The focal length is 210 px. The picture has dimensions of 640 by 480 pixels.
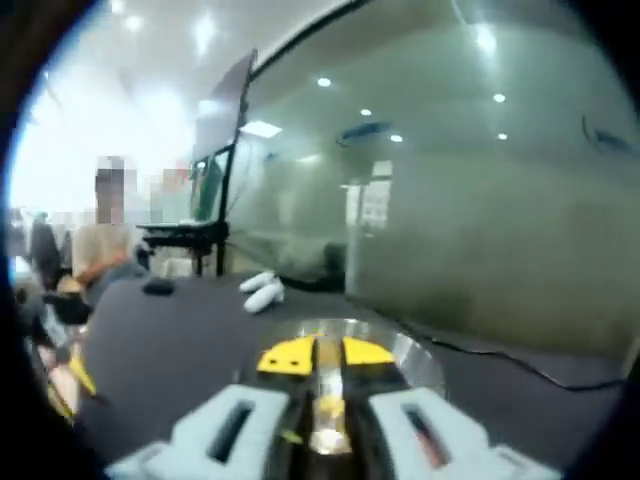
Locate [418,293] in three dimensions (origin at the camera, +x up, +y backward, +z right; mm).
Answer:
(-135, -503, 236)

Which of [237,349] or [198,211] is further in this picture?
[198,211]

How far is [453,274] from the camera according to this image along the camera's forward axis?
1.423ft

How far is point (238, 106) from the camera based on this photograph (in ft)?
1.630

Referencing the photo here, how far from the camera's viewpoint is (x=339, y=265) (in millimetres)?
715

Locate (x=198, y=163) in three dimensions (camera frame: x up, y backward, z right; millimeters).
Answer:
(367, -798, -604)

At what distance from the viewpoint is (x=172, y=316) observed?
1.111 ft

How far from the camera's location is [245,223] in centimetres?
123.7

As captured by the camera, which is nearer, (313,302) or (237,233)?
(313,302)

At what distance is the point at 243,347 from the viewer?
12.15 inches

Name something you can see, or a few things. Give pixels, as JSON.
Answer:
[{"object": "glass wall", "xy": [450, 199]}]

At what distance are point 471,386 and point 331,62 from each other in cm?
117.7

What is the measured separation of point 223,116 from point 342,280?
71.9 cm

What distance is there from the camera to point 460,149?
1.319 feet

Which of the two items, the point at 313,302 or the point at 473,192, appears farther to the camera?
the point at 313,302

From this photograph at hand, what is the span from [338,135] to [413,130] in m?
0.294

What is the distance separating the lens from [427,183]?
47.8 cm

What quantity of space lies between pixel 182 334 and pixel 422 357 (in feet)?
1.273
